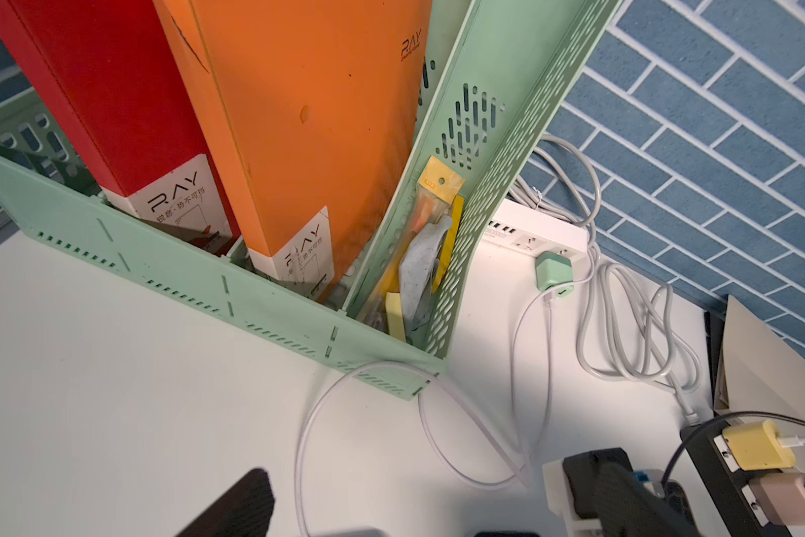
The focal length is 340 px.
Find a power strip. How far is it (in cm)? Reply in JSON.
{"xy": [521, 230], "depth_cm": 41.9}
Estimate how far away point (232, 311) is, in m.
0.26
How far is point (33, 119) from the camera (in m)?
0.23
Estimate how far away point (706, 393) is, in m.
0.47
